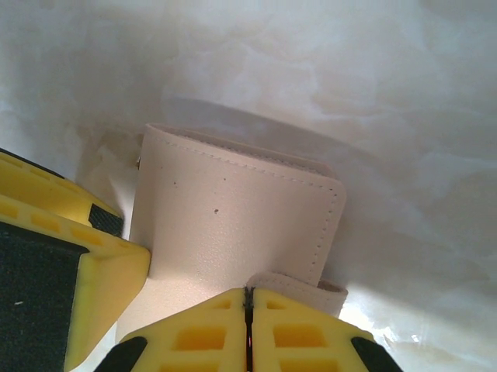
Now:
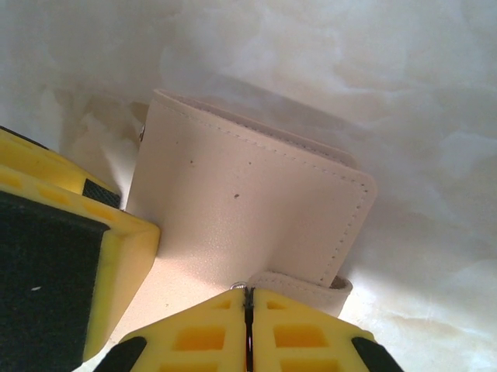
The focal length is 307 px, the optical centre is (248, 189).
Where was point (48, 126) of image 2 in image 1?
[70, 158]
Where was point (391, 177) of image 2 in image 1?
[372, 197]
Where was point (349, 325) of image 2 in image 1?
on the gripper
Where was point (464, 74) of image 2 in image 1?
[433, 97]
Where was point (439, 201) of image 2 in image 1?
[422, 221]
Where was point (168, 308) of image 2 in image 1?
hidden
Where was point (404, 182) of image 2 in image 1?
[385, 202]
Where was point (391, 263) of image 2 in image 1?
[379, 283]
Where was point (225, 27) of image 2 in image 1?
[214, 66]
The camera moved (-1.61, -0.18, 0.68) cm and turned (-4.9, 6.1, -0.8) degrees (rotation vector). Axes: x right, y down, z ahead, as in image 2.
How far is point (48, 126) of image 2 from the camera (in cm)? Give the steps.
Same point in image 1: (70, 158)
Lens distortion: small
Corrected for the turn = (70, 158) rotated by (4.9, -6.1, 0.8) degrees = (21, 125)
Shift in x = 21 - 48 = -27 px
Pixels from centre = 21 - 248 = -227 px
Depth = (focal length × move right - pixels from centre × move ahead) / shift = (307 × (-1.61) - (-227) × 0.68) / (-27) = (-494.27 - (-154.36)) / (-27) = -339.91 / (-27) = 12.6 cm
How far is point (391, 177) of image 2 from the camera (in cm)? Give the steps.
Same point in image 1: (372, 197)
Lens distortion: small
Corrected for the turn = (372, 197) rotated by (4.9, -6.1, 0.8) degrees = (336, 172)
Shift in x = 336 - 391 = -55 px
Pixels from centre = 336 - 248 = 88 px
Depth = (focal length × move right - pixels from centre × move ahead) / shift = (307 × (-1.61) - 88 × 0.68) / (-55) = (-494.27 - 59.84) / (-55) = -554.11 / (-55) = 10.1 cm
